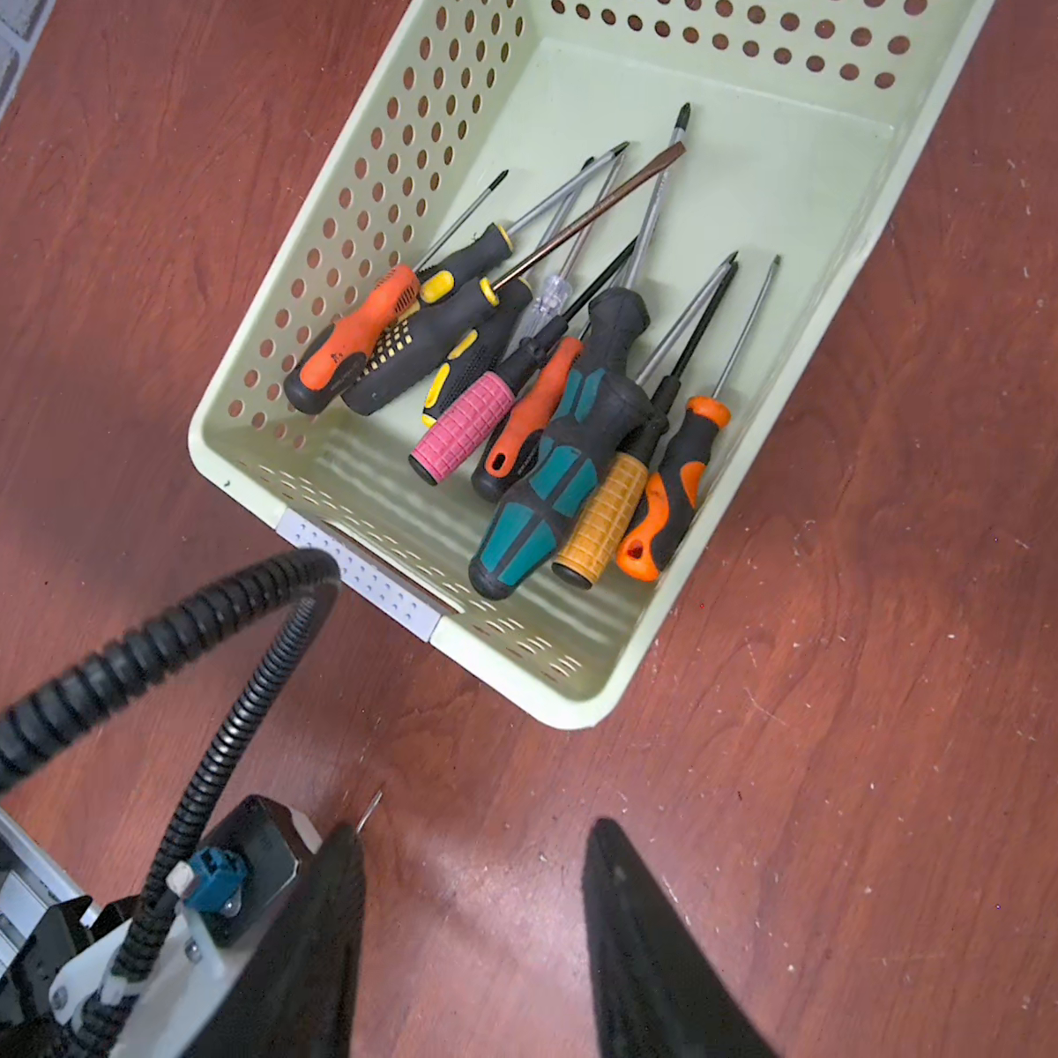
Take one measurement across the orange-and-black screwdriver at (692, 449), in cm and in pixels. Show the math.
Real size ≈ 15.6 cm
Edge pixels: (636, 577), (778, 256)
Size in pixels = √((778 − 636)² + (577 − 256)²) = 351 px
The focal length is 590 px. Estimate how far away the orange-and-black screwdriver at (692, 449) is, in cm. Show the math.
Distance = focal length × real size ÷ size in pixels = 590 × 15.6 ÷ 351 = 26.2 cm
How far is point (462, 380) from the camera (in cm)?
29.6
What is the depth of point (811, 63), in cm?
27.2
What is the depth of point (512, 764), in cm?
28.0
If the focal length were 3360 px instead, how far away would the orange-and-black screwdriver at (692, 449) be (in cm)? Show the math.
Distance = focal length × real size ÷ size in pixels = 3360 × 15.6 ÷ 351 = 149.3 cm
